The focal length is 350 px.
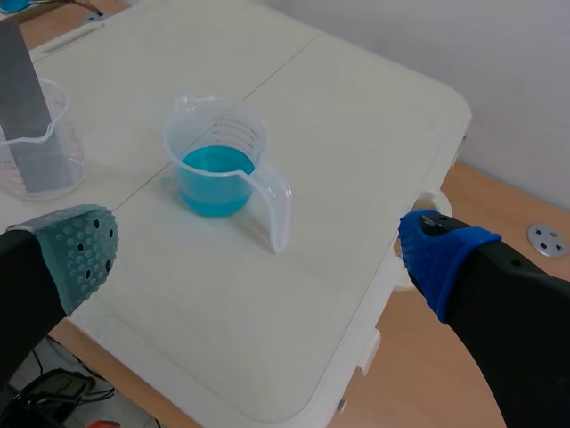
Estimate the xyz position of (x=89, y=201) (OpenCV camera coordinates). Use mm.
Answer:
(-203, -10, 349)

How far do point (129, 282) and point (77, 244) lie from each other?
0.24m

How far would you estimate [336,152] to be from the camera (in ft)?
1.42

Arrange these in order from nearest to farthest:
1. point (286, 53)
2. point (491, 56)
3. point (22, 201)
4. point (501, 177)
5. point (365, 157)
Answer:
point (22, 201), point (365, 157), point (286, 53), point (491, 56), point (501, 177)

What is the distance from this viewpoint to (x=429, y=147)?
1.529ft

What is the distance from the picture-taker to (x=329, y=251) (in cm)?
35.9

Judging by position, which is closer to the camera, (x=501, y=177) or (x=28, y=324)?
(x=28, y=324)

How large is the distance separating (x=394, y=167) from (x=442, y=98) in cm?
17.9

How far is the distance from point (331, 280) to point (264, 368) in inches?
4.06

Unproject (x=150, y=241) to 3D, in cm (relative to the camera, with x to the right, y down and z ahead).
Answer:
(-13.5, 2.8, 33.7)

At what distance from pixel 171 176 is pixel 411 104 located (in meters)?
0.35

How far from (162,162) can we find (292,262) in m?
0.18

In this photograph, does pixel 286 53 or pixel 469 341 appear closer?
pixel 469 341

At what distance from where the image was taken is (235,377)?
0.28m

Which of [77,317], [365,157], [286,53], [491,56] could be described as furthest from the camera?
[491,56]

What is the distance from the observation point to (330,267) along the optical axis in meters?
0.35

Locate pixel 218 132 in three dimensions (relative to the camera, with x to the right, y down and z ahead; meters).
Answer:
(-0.073, -0.081, 0.354)

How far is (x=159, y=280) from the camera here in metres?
0.32

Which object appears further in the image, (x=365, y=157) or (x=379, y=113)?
(x=379, y=113)

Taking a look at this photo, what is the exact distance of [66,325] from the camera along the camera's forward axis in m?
0.29

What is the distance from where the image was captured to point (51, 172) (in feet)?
1.09

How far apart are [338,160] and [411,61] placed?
0.38 metres

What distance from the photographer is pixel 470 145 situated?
2.422 feet
